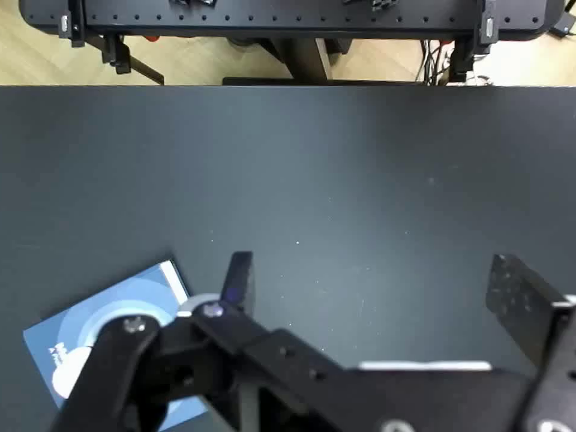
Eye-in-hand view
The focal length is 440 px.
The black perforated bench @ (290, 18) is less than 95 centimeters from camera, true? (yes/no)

Yes

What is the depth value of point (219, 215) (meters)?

Around 0.616 meters

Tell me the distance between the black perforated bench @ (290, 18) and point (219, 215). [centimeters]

Around 27.6 centimeters

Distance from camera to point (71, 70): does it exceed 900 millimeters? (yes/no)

Yes

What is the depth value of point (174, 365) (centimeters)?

Around 11.1 centimeters

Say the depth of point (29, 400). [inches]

Around 27.0 inches

